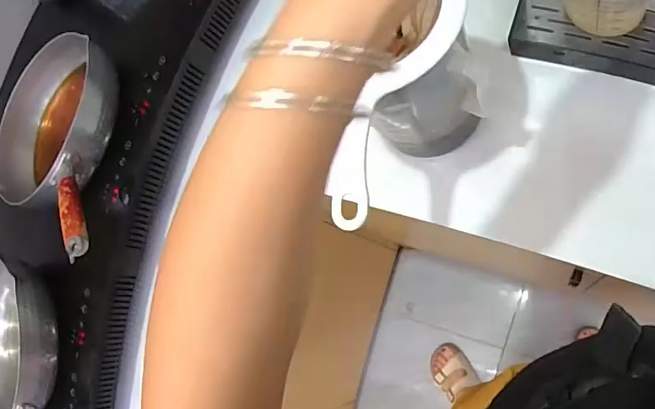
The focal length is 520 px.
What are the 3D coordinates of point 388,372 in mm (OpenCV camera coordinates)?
(150, 428, 1276)

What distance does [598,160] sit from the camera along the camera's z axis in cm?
47.3

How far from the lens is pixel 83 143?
0.591m

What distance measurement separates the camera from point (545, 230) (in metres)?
0.475

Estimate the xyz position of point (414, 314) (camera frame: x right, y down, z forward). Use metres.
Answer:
(0.220, 0.280, 1.290)

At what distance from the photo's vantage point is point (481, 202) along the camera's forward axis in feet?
1.664

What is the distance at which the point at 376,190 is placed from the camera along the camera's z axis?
0.549 m

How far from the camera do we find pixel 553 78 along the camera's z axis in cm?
50.9

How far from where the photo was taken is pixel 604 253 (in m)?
0.447

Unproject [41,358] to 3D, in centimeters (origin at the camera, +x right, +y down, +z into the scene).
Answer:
(-37.6, 15.9, 56.3)

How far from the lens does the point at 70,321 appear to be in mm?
598

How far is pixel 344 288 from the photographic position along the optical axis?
1.257 meters
